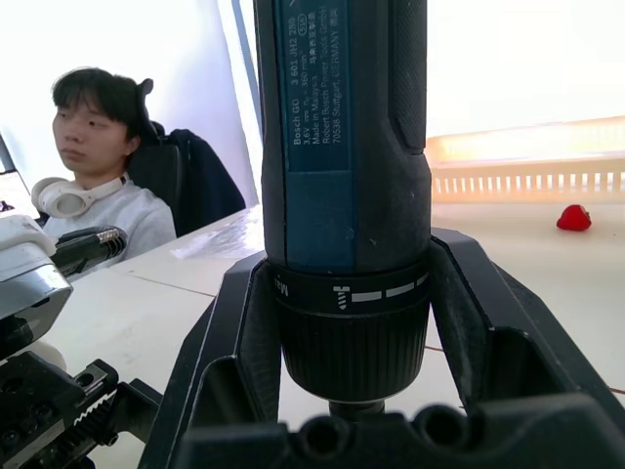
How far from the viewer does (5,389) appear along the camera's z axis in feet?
0.448

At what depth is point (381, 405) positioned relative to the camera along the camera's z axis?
94mm

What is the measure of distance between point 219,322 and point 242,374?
10 mm

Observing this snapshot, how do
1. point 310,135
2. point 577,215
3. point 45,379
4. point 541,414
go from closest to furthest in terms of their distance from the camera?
point 541,414 → point 310,135 → point 45,379 → point 577,215

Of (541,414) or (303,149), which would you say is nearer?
(541,414)

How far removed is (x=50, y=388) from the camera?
0.141m

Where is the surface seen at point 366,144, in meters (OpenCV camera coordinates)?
(0.010, -0.017, 0.070)

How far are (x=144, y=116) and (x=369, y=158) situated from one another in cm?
102.0

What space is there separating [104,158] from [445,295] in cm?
100.6

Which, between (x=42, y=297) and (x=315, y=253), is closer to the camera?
(x=315, y=253)

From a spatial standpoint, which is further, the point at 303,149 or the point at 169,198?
the point at 169,198

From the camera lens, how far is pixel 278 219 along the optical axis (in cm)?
7.9

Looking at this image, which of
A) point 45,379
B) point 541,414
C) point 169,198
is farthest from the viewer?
point 169,198

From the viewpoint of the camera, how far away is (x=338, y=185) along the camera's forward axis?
2.84 inches

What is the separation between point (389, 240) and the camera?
0.247ft

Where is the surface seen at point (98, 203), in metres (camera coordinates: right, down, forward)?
(-0.525, -0.078, 0.917)

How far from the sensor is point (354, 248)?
7.5 cm

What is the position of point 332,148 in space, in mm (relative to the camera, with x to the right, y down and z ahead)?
(3, -16, 71)

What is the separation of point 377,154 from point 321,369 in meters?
0.048

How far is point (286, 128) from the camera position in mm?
72

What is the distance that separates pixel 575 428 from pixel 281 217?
5.7 centimetres

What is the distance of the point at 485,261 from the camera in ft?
0.237
